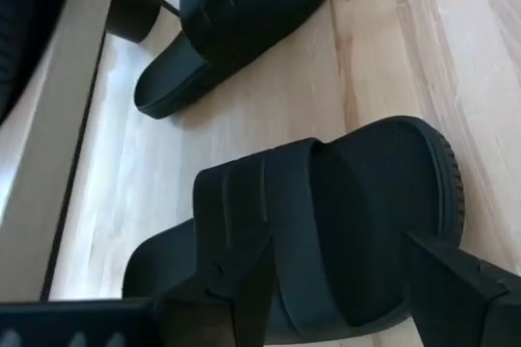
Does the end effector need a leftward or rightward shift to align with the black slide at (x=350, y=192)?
right

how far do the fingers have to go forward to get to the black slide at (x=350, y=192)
about 4.2 centimetres

